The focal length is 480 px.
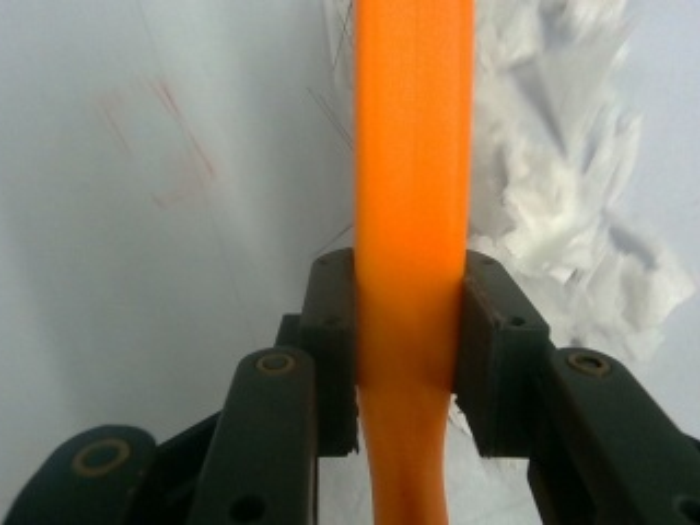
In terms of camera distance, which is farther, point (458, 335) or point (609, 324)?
point (609, 324)

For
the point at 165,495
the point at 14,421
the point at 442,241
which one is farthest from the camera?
the point at 14,421

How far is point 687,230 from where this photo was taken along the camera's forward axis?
0.599 ft

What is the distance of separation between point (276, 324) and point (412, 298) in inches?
3.69

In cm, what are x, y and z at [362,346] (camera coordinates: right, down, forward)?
(0.2, 1.7, 9.4)

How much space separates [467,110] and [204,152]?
12.0cm

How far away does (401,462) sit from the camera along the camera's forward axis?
0.099m

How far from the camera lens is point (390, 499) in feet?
0.340

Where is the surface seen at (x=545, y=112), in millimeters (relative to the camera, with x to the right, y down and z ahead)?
(77, -59, 184)

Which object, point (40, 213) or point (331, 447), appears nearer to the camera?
point (331, 447)

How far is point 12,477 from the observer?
16.7cm

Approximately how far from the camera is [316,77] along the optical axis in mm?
183

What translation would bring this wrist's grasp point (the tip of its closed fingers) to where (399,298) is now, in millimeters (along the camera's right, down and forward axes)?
(-2, 0, -21)

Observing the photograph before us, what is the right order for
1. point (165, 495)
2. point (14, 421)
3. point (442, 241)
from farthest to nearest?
point (14, 421) → point (442, 241) → point (165, 495)

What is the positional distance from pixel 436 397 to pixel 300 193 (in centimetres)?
10.5

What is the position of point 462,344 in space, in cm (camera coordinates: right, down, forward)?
(2.2, 1.6, 9.1)

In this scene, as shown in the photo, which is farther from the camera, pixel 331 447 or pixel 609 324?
pixel 609 324

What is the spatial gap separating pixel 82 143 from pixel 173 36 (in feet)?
0.175

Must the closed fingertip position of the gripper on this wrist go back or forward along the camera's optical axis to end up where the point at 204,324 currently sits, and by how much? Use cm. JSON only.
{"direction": "forward", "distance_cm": 6.2}

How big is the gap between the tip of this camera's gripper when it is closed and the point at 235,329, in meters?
0.083

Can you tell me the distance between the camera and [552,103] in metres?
0.185

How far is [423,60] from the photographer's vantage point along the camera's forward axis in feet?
0.272

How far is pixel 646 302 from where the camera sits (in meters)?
0.181

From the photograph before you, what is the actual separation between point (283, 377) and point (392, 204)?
3.8cm

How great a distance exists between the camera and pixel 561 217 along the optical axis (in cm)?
18.2

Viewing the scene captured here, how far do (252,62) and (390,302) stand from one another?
0.433 ft

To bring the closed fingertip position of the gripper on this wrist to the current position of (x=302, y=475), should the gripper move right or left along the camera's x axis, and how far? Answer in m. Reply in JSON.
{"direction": "left", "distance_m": 0.016}
